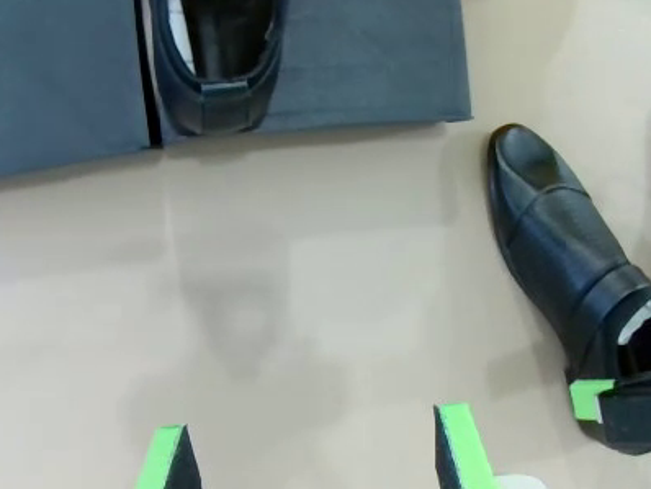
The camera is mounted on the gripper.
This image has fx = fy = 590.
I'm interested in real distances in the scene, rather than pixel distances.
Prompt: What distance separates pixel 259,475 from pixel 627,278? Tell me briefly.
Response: They're about 29.8cm apart.

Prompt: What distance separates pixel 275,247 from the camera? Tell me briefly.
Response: Pixel 275,247 sits about 43.3cm away.

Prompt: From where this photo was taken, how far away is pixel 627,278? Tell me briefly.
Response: I'd estimate 37.8cm.

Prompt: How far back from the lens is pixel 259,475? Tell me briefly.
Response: It's about 40.8cm away.

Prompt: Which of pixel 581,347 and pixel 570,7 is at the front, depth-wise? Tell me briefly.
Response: Pixel 581,347 is closer to the camera.

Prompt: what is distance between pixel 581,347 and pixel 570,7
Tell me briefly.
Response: Around 32.1cm, point to point.

